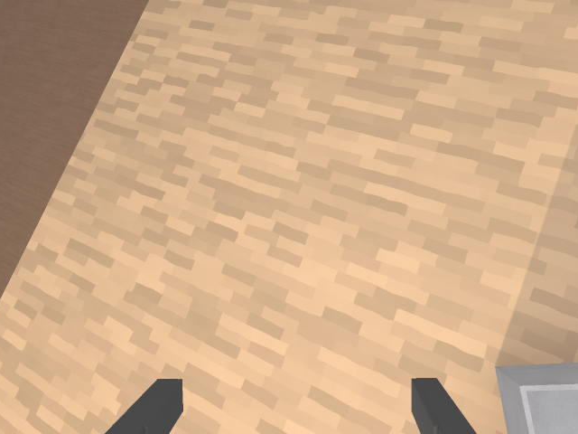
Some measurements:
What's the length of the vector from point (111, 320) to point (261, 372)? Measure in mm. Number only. 153
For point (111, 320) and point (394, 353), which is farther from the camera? point (111, 320)
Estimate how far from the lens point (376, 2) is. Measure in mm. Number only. 348
